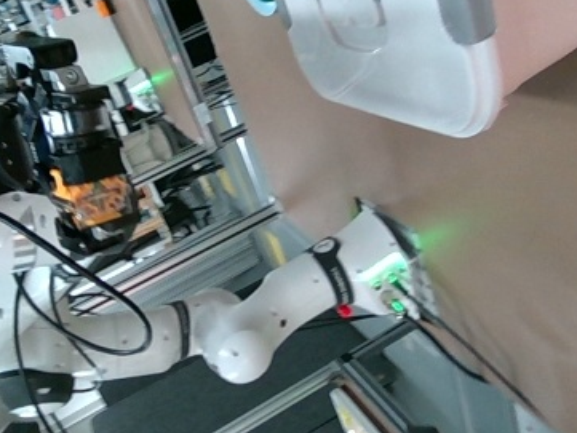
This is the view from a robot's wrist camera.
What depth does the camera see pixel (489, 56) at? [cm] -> 44.1 cm
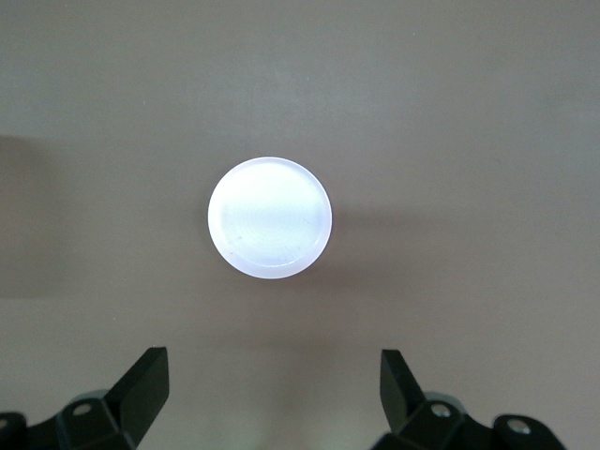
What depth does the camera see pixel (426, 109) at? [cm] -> 52.4 cm
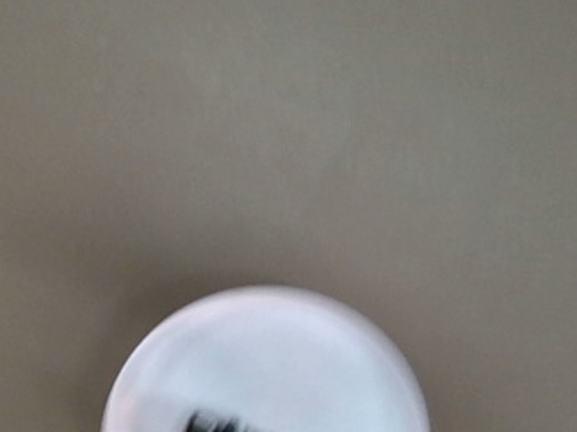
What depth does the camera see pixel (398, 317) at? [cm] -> 39.9 cm
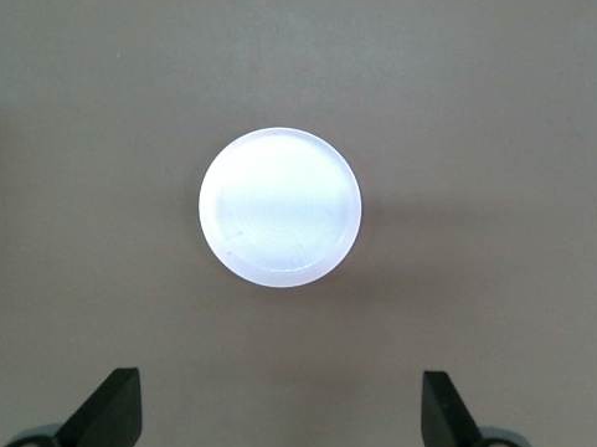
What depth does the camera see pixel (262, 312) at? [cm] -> 59.4 cm
